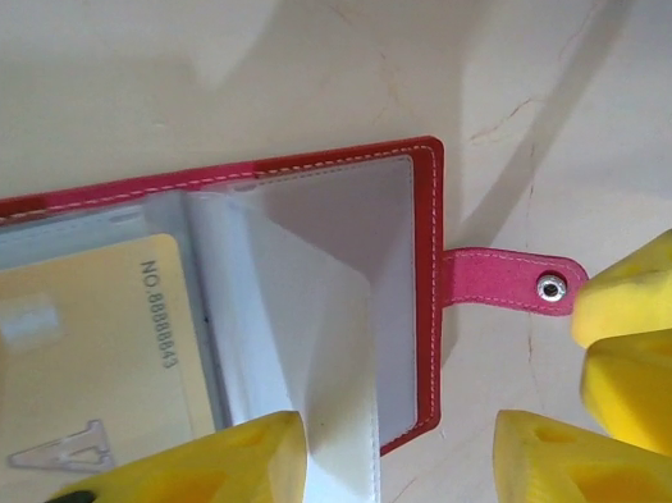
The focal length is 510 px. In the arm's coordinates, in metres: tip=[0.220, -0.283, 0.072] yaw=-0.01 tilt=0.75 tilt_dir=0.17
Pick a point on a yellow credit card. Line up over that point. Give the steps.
Yellow credit card: pixel (96, 352)
Spot straight below the gripper: (257, 334)
Error right in the picture ≈ -0.038 m
Error up in the picture ≈ 0.014 m (measured parallel to the ground, though from here the point appears below the landing spot)
Picture right, in the arm's axes = (cos(yaw), sin(yaw)) = (cos(-0.01), sin(-0.01)) = (1.000, -0.010)
Picture up, in the arm's axes = (-sin(yaw), cos(yaw)) = (0.010, 1.000)
Move = error right × picture right + error up × picture up = -0.038 × (1.000, -0.010) + 0.014 × (0.010, 1.000) = (-0.038, 0.014) m
Target = tip + move = (0.220, -0.283) + (-0.038, 0.014) = (0.182, -0.269) m
Length of the move = √((-0.038)² + 0.014²) = 0.040 m
Already lined up (within 0.02 m)? 0.040 ≥ 0.02, so no
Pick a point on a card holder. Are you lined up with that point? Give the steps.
Card holder: pixel (424, 197)
Spot straight below the gripper: (257, 334)
Error right in the picture ≈ 0.052 m
Error up in the picture ≈ 0.030 m
Picture right, in the arm's axes = (cos(yaw), sin(yaw)) = (cos(-0.01), sin(-0.01)) = (1.000, -0.010)
Picture up, in the arm's axes = (-sin(yaw), cos(yaw)) = (0.010, 1.000)
Move = error right × picture right + error up × picture up = 0.052 × (1.000, -0.010) + 0.030 × (0.010, 1.000) = (0.052, 0.029) m
Target = tip + move = (0.220, -0.283) + (0.052, 0.029) = (0.272, -0.254) m
Length of the move = √(0.052² + 0.029²) = 0.060 m
Lined up (within 0.02 m)? 0.060 ≥ 0.02, so no
